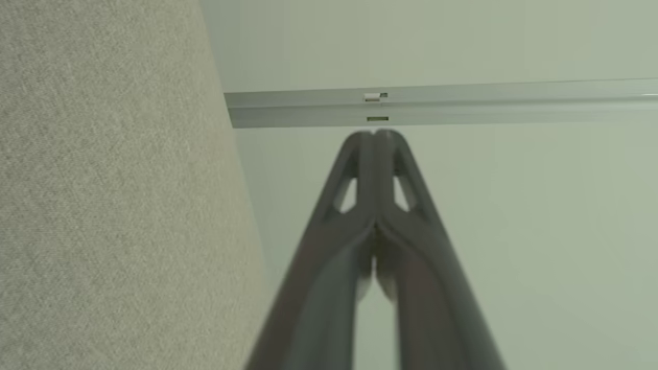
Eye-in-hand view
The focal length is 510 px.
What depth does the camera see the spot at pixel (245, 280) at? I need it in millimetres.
Depth: 503 millimetres.
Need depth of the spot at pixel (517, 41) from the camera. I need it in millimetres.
Roughly 699 millimetres.
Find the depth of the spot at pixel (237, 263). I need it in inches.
Close to 18.7 inches.
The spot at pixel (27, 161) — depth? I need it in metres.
0.210 metres from the camera.
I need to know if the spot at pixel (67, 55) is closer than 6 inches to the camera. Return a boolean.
false
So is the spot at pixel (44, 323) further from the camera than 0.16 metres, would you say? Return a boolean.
true
